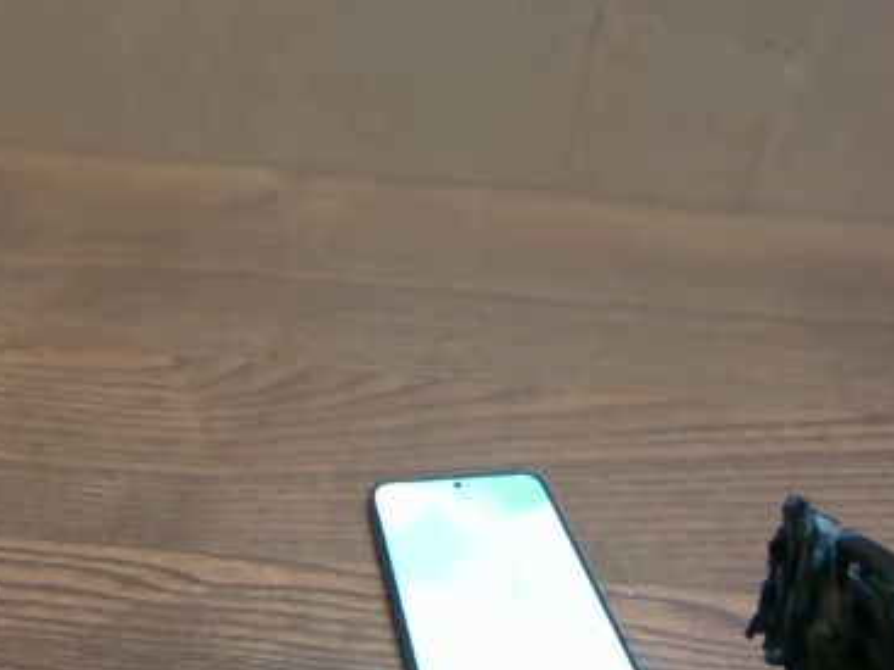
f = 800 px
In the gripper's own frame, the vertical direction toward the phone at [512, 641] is down.
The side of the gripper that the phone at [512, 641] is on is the right.
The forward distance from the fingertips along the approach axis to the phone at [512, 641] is 115 mm.
